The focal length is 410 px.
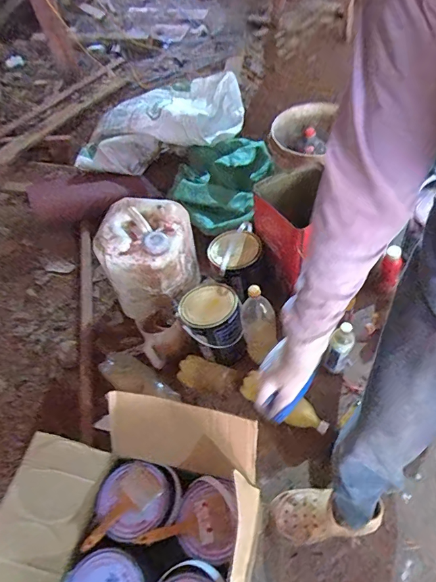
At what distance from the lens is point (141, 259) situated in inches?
45.85

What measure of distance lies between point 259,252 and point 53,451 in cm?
79.1

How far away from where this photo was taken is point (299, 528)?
0.921m

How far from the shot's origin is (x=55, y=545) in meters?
0.827

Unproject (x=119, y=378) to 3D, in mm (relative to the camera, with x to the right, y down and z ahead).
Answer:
(-301, 270, 1252)

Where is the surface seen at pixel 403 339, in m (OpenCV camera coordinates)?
(0.263, 0.069, 0.571)

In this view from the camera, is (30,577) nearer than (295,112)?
Yes

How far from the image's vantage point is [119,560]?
2.679 feet

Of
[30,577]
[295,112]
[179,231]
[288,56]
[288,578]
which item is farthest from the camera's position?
[288,56]

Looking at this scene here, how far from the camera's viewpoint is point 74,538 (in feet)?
2.774

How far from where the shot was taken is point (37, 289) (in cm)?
158.9

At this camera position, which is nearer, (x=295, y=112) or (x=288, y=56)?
(x=295, y=112)

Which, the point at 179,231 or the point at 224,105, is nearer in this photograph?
the point at 179,231

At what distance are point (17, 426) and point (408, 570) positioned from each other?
1136 mm

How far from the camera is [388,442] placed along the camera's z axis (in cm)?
61.8

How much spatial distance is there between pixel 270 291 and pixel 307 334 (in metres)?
0.823

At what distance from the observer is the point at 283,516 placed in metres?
0.938

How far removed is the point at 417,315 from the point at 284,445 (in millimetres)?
678

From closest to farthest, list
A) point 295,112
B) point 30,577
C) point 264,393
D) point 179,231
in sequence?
point 264,393
point 30,577
point 179,231
point 295,112

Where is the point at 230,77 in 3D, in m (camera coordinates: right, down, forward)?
(0.054, -0.929, 1.819)

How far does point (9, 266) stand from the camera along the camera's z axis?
163.9 centimetres

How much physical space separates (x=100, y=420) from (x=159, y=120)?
1186 millimetres

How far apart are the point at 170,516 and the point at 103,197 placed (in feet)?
4.276
